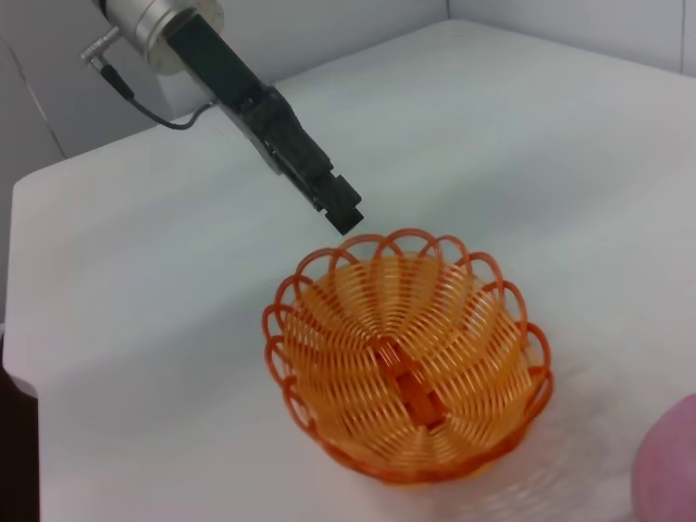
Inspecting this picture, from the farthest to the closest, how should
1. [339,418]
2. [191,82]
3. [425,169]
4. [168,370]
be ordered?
[191,82] → [425,169] → [168,370] → [339,418]

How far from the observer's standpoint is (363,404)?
33.2 centimetres

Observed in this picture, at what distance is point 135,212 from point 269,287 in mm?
222

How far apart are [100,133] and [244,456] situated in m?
0.938

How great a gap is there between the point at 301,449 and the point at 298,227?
0.735 feet

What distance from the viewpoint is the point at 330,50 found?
2.849 feet

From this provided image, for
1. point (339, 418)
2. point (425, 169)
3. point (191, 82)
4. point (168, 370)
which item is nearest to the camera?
point (339, 418)

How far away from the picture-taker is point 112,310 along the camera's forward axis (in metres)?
0.478

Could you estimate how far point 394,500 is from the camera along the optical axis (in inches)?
11.41

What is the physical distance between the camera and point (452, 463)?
0.906 feet

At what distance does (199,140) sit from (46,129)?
513 mm

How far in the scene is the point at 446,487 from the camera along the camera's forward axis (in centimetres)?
29.0

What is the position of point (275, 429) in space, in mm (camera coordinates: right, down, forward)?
(-41, 86, 342)

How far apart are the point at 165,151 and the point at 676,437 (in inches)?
24.45

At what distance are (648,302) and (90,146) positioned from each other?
39.95 inches

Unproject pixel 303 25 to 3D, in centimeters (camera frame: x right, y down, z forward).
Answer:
(-6.5, -30.1, 84.1)

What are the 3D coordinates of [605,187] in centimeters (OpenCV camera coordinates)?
(17.3, -5.2, 45.9)

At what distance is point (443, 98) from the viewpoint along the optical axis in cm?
66.8

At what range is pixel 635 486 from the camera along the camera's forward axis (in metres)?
0.242

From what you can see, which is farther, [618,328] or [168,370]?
[168,370]

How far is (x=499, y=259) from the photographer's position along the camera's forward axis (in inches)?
16.46

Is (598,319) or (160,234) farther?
(160,234)
